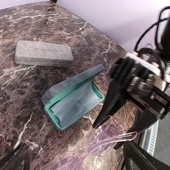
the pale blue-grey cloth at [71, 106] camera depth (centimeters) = 27.6
